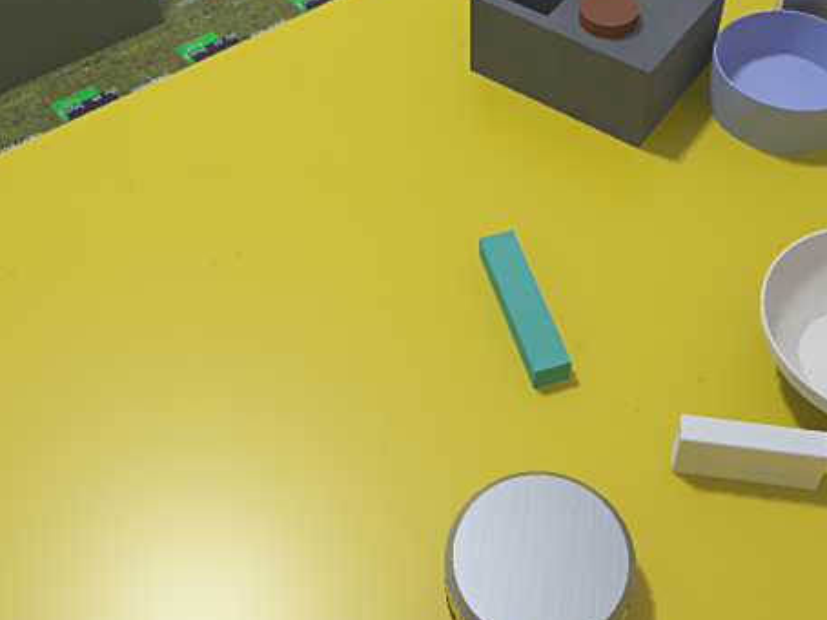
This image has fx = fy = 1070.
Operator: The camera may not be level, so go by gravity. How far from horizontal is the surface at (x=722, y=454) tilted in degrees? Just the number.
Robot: 89
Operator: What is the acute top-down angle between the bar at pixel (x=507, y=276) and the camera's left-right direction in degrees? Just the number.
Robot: 74
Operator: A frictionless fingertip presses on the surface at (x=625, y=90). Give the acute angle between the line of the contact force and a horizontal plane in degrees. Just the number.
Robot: 0
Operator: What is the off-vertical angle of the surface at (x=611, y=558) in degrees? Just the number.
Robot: 90
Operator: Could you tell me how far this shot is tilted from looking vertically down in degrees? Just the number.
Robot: 36
